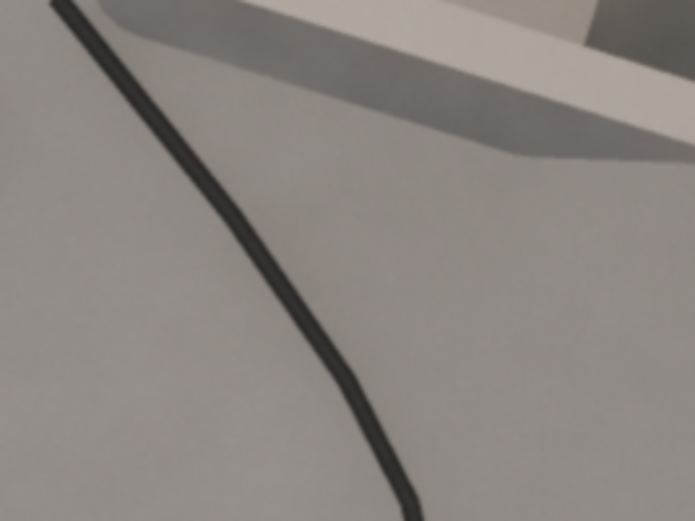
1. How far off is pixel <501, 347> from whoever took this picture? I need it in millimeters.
208 mm
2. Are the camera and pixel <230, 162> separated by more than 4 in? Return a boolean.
True
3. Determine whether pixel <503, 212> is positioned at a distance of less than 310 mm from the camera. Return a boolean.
True
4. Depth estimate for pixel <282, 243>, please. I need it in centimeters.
19.8 cm
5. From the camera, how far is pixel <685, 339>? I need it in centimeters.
21.4 cm
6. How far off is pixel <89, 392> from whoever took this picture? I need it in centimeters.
19.5 cm
